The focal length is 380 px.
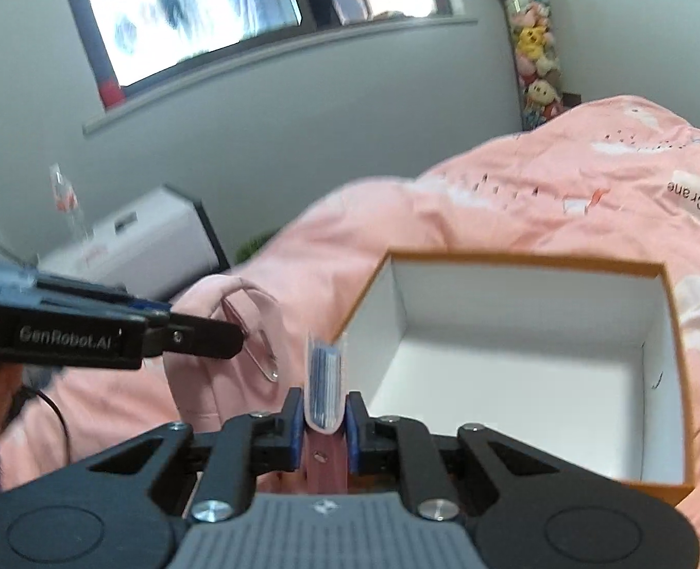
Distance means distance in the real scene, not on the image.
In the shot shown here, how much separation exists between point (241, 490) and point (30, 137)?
1501 mm

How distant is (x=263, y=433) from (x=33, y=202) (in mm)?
1479

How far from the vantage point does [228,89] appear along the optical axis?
4.069ft

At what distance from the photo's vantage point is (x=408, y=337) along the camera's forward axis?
46.9 cm

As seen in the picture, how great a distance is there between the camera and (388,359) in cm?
43.7

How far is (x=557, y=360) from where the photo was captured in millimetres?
367

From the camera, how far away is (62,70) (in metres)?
0.91

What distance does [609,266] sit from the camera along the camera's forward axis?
302mm

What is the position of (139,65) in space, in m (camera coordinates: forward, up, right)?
(1.169, 0.879, -0.800)

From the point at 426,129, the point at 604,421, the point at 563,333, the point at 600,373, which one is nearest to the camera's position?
the point at 604,421

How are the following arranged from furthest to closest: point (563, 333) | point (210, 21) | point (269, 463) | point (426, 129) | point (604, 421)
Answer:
point (426, 129) → point (210, 21) → point (563, 333) → point (604, 421) → point (269, 463)

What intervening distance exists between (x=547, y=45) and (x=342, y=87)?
1.29 m

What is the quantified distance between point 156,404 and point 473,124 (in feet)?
6.75

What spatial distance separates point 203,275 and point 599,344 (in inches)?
30.47

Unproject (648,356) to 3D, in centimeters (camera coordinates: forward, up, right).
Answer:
(29.9, -6.6, 30.4)

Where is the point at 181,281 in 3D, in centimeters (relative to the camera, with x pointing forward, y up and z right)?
(80.1, 1.0, -37.4)

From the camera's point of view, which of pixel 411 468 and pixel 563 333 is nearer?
pixel 411 468

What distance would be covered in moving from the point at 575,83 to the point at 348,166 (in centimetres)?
151.5

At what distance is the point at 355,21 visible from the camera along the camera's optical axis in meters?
1.45

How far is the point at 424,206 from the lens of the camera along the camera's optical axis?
1.788ft

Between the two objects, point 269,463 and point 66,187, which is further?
point 66,187

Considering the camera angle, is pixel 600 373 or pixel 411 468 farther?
pixel 600 373

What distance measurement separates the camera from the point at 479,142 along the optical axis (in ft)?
6.46
